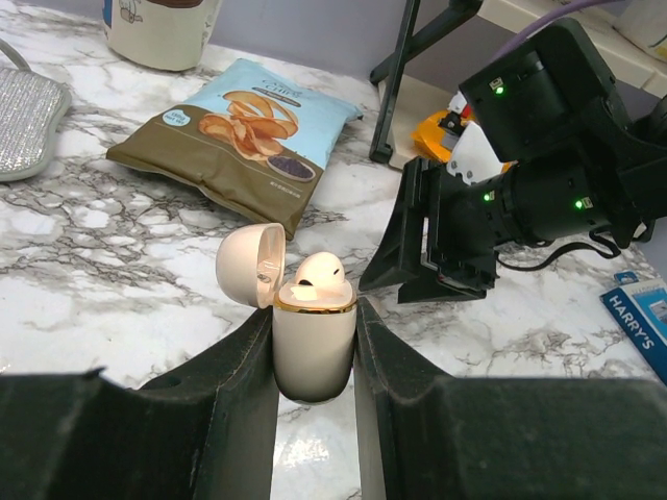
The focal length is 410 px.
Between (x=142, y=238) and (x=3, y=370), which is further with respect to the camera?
(x=142, y=238)

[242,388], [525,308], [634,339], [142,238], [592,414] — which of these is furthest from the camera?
[634,339]

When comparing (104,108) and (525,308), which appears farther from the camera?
(525,308)

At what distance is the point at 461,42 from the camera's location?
26.83 inches

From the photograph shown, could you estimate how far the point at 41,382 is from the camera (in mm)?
33

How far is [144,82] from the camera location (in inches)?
19.49

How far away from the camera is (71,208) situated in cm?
35.9

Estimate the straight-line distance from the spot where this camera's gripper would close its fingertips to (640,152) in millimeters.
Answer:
188

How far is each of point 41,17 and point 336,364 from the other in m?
0.62

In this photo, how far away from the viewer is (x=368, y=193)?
0.52m

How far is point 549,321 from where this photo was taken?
500 mm

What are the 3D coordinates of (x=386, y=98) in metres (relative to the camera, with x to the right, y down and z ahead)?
(0.068, -0.213, 0.553)

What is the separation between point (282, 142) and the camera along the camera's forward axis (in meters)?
0.45

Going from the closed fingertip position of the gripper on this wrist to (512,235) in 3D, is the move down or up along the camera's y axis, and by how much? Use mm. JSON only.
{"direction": "up", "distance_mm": 32}

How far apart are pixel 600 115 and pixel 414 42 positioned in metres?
0.38

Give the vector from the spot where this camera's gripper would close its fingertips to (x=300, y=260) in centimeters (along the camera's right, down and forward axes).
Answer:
(-3.0, -1.3, 26.8)

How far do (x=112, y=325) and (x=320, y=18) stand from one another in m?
0.54

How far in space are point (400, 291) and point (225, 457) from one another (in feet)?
1.15

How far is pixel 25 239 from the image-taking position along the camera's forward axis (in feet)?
1.08

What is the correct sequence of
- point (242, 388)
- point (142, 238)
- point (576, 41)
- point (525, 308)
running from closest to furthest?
point (242, 388) < point (576, 41) < point (142, 238) < point (525, 308)

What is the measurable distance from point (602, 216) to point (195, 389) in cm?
25.2

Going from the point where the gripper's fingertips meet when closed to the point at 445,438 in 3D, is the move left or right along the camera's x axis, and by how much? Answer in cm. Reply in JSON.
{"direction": "right", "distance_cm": 1.7}

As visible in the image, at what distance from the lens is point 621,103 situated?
0.24 metres

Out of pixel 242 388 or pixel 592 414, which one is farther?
pixel 242 388

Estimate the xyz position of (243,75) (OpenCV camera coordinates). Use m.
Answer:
(-0.118, -0.229, 0.517)

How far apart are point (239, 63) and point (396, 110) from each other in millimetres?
239

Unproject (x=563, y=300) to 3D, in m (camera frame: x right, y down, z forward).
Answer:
(0.300, 0.060, 0.535)
